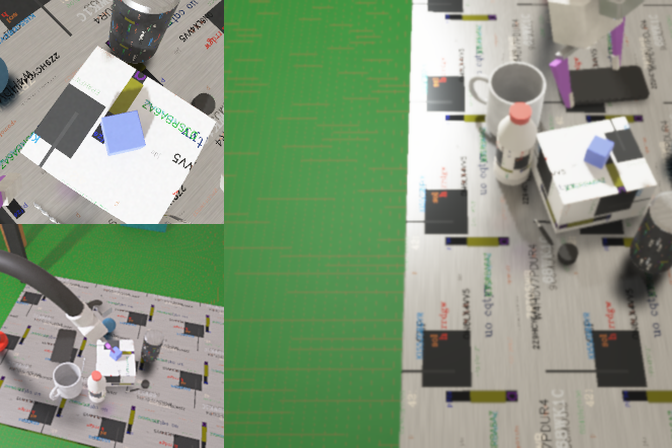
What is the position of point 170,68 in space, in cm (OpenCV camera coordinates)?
(7.7, -5.7, 35.2)

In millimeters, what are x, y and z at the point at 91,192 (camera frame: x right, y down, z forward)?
(-18, 70, 231)

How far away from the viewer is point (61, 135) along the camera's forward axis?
0.791 ft

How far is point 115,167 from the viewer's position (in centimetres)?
23.7

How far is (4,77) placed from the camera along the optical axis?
0.299 m

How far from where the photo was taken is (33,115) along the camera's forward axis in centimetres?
32.6

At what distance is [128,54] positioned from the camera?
0.324 m

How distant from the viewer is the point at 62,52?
34.8cm

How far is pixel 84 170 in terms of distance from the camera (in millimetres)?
235

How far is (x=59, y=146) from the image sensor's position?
23.9 cm

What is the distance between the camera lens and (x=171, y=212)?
1.011 feet
